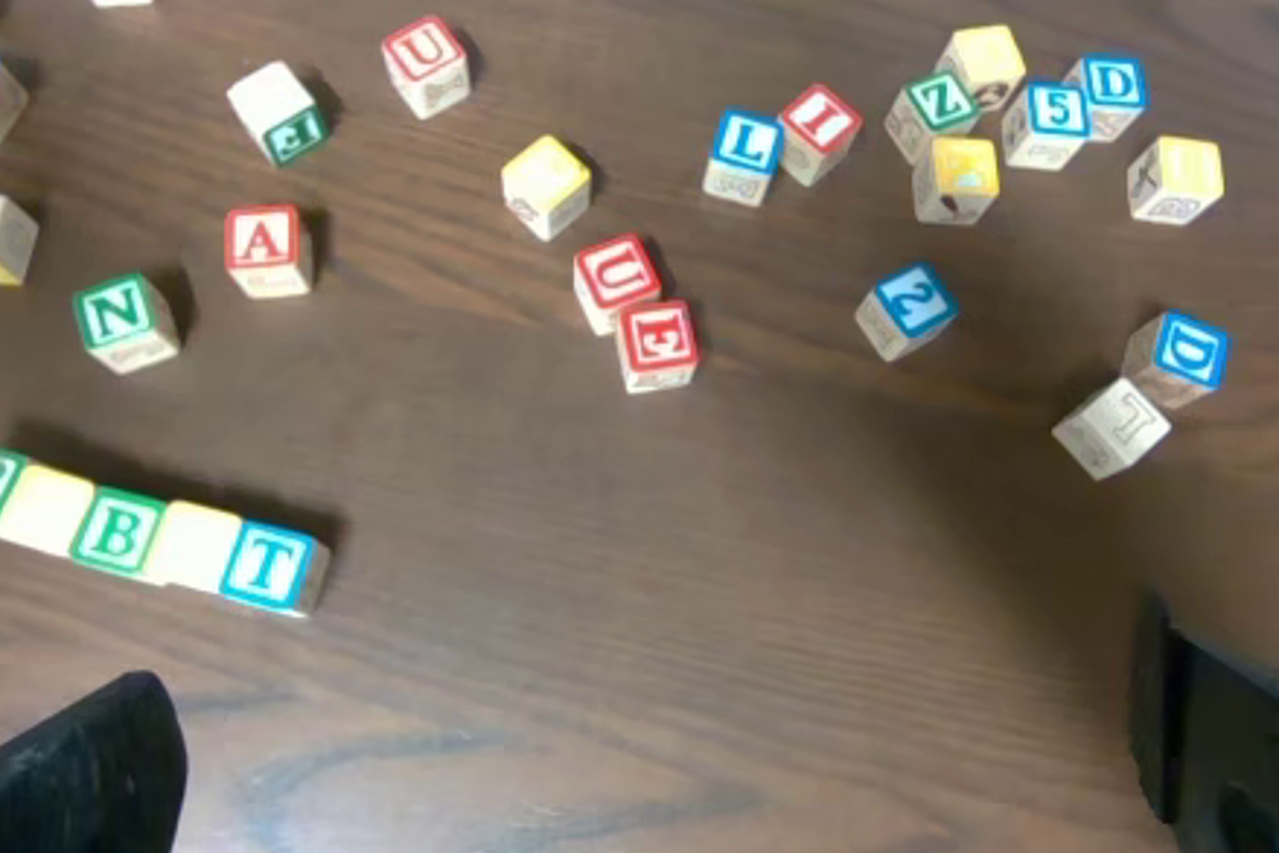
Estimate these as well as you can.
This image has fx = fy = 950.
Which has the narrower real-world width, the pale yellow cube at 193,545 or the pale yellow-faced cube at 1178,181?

The pale yellow cube

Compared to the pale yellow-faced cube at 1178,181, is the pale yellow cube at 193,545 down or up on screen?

Down

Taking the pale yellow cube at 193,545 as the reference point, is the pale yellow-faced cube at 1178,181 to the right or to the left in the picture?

Right

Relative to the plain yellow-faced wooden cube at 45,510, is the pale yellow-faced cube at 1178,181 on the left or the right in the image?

Right

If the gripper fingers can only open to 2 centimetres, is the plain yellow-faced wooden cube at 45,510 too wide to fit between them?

Yes

